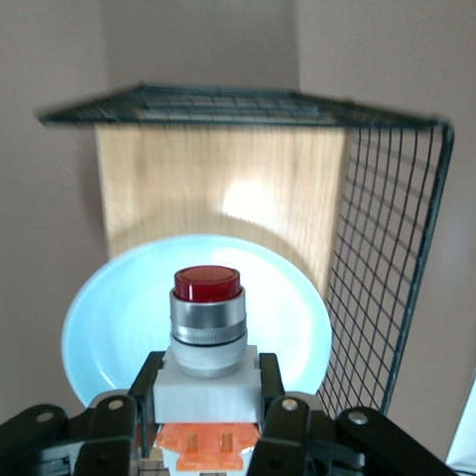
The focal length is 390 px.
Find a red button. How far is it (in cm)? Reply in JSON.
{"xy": [198, 283], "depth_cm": 12.8}
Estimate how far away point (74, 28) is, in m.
0.333
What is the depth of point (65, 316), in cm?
44.2
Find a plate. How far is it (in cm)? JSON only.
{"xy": [117, 319], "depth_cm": 26.5}
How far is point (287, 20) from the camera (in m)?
0.346
